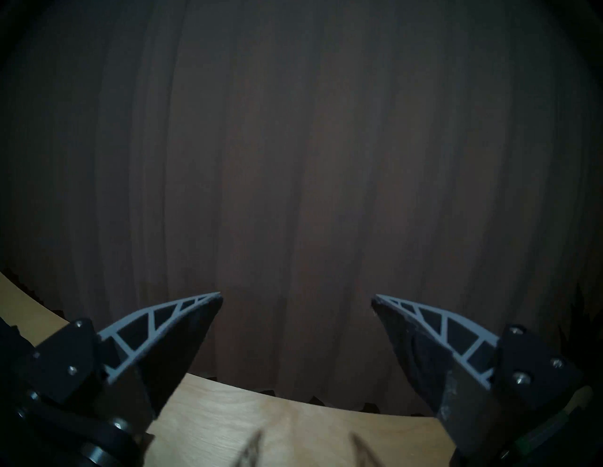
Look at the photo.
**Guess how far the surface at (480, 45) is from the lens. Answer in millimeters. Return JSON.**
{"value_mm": 508}

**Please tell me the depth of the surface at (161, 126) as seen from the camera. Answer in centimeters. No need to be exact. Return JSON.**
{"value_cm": 71}

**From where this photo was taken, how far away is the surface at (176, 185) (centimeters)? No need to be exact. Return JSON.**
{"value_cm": 76}

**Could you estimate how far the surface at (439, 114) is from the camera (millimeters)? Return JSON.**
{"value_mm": 590}

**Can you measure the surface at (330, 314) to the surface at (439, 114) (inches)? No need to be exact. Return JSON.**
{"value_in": 29}

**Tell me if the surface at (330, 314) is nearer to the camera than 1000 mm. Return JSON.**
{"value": true}

